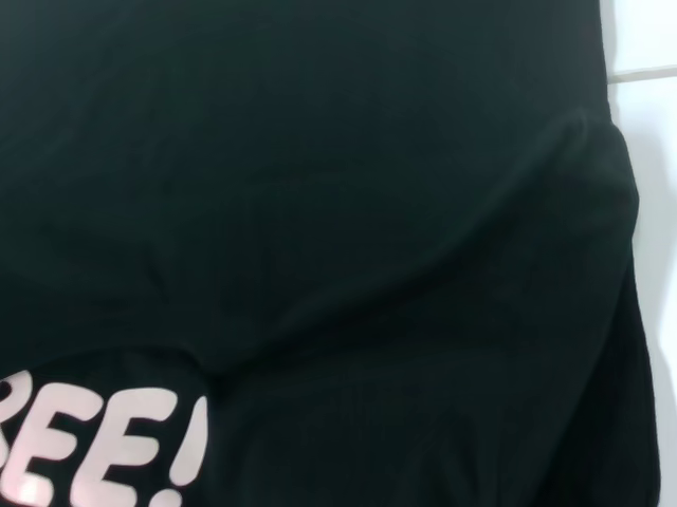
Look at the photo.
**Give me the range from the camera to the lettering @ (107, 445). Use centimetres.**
From the lens, the lettering @ (107, 445) is about 27 centimetres away.

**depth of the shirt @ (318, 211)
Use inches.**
The camera sees the shirt @ (318, 211) at a depth of 12 inches.

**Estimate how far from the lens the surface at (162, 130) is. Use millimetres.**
Relative to the camera, the surface at (162, 130) sits at a depth of 365 millimetres.

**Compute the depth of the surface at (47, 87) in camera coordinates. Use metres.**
Measured from the camera, the surface at (47, 87) is 0.43 metres away.

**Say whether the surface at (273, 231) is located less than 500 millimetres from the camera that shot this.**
yes

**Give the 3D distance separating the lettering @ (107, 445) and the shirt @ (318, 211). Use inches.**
The direct distance between the lettering @ (107, 445) and the shirt @ (318, 211) works out to 5 inches.

